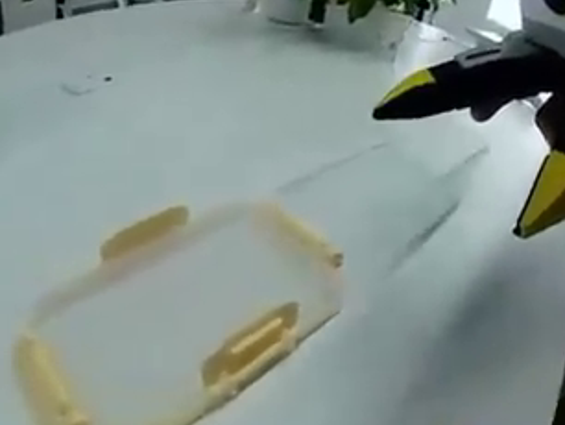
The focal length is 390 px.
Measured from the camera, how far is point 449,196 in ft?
1.22

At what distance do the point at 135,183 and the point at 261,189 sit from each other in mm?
102

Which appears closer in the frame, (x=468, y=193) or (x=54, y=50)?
(x=468, y=193)

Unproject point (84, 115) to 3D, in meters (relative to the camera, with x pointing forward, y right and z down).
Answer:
(0.386, -0.217, -0.114)

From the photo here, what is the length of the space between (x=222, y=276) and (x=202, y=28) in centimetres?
69.3

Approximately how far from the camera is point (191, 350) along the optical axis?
194 mm

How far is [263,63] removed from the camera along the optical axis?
60.0 cm

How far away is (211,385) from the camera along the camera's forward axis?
0.544 feet

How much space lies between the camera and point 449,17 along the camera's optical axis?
188.57 inches

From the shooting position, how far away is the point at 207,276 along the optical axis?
9.34 inches

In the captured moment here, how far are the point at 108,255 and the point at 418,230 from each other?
23.9 cm

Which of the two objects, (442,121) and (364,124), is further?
(442,121)

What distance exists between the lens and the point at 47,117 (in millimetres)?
380

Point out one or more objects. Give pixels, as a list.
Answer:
- clear plastic container (174, 333)

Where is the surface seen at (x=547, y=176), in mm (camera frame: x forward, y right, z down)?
(151, 122, -21)

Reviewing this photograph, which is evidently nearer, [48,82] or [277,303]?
[277,303]

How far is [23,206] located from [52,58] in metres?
0.44

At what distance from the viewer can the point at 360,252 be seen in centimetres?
28.0
